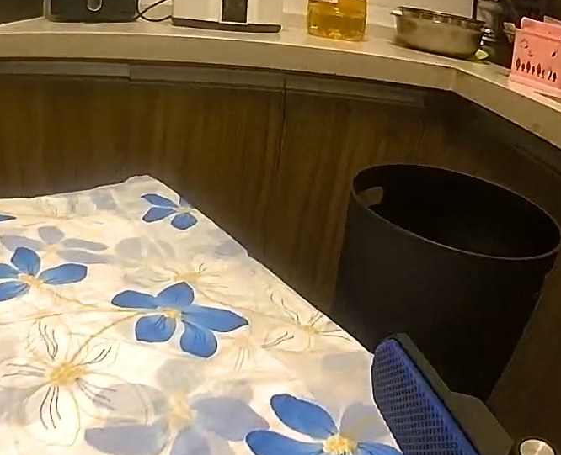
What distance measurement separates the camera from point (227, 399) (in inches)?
12.34

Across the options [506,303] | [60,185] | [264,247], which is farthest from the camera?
[264,247]

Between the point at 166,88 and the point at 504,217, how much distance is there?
64.6cm

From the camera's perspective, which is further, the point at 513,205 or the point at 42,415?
the point at 513,205

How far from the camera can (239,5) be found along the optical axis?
3.570ft

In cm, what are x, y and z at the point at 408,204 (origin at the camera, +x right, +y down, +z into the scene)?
(15.1, -2.5, 60.0)

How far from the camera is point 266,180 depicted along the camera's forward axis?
40.70 inches

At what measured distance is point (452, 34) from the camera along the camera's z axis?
4.129 feet

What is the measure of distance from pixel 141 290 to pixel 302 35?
2.910ft

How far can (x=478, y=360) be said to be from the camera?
0.444 meters

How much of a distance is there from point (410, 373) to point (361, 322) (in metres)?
0.380

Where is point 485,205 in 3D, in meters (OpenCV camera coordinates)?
(0.242, -0.022, 0.577)

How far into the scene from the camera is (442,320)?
16.56 inches

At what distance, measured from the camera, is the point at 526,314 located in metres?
0.446

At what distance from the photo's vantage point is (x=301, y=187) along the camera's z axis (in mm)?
1051

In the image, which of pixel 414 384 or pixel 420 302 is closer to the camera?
pixel 414 384

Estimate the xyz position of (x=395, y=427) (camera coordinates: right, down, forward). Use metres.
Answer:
(0.027, 0.043, 0.106)

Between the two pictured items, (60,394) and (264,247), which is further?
(264,247)

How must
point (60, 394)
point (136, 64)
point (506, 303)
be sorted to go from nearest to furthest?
point (60, 394), point (506, 303), point (136, 64)

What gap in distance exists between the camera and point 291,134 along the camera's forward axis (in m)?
1.001

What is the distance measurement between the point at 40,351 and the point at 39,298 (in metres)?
0.062

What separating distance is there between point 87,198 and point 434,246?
400 millimetres

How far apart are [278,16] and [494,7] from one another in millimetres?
749
